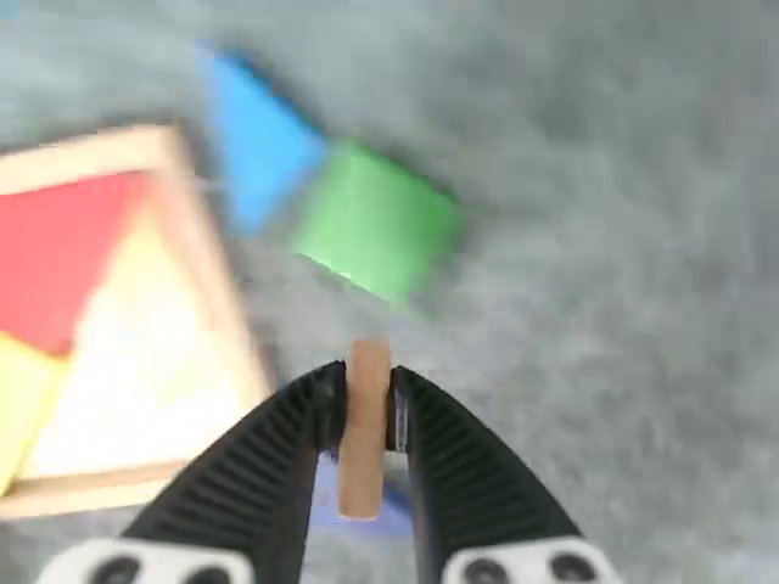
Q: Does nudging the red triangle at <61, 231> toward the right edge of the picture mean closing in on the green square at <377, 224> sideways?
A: yes
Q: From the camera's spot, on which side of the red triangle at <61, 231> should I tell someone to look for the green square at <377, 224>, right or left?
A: right
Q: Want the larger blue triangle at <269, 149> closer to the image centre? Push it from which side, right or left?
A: left
